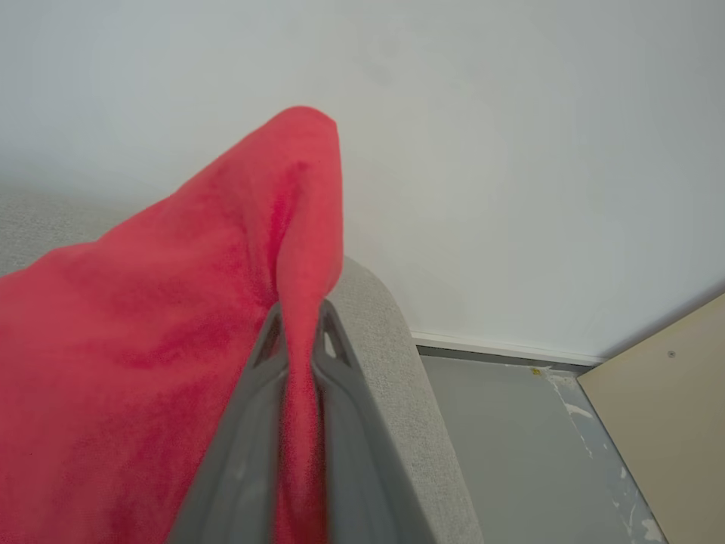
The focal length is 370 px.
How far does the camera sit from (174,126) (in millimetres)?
341

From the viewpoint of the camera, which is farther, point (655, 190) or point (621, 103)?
point (655, 190)

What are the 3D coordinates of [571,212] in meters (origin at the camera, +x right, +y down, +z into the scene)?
(0.269, -0.076, 0.517)

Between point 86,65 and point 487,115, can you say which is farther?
point 487,115

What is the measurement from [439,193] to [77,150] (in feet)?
1.276

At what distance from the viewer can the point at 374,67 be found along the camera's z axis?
350 millimetres

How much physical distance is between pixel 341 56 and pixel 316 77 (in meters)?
0.028

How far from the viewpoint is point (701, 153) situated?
1.626 ft

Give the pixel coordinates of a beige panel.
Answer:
[700, 392]

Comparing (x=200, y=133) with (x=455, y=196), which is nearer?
(x=200, y=133)

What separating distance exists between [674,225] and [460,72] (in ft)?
1.446

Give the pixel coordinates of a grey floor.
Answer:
[511, 446]

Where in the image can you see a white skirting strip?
(496, 347)

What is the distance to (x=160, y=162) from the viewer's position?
1.179 ft

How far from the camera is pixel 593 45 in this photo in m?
0.379

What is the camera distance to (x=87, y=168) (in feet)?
1.132

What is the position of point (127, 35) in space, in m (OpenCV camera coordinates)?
(-0.191, -0.194, 0.287)

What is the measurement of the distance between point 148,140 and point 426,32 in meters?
0.274

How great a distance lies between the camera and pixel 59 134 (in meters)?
0.319

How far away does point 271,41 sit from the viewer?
317 mm
